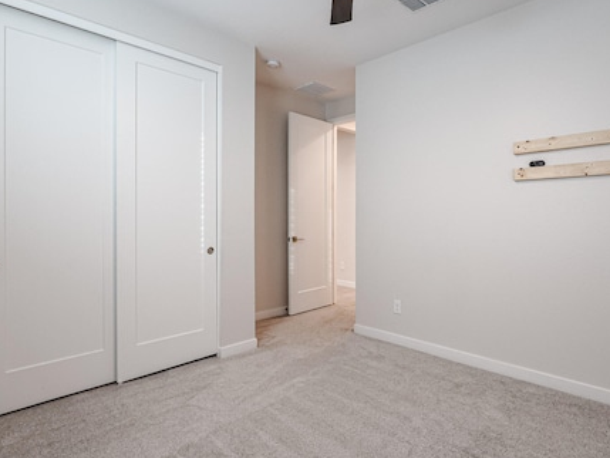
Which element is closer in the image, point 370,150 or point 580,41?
point 580,41

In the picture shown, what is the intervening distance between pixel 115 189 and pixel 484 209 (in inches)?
105

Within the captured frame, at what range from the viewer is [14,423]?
229cm

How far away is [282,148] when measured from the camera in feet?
15.0

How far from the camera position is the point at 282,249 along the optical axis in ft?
15.1

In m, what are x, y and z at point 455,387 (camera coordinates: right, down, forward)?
(1.04, 1.08, 2.58)

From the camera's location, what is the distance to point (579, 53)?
233 cm

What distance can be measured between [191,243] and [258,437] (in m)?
1.54

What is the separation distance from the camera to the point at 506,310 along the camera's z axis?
8.98ft

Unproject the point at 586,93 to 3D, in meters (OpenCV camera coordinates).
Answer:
(1.82, -0.87, 2.31)

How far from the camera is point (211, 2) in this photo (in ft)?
8.95

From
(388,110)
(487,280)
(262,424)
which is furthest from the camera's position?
(388,110)

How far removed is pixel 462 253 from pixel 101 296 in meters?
2.66

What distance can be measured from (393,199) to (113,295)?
7.78 ft

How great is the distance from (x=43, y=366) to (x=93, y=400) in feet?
1.19

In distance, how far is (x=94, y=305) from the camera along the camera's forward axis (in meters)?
2.68

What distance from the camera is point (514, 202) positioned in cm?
268

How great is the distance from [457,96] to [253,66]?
5.75 ft

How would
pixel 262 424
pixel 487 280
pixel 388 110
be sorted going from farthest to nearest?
1. pixel 388 110
2. pixel 487 280
3. pixel 262 424

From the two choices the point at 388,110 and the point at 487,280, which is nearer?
the point at 487,280

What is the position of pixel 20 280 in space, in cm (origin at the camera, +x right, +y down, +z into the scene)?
(-166, 30, 239)

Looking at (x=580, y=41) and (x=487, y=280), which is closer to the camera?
(x=580, y=41)

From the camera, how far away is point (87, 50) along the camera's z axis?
2595 mm
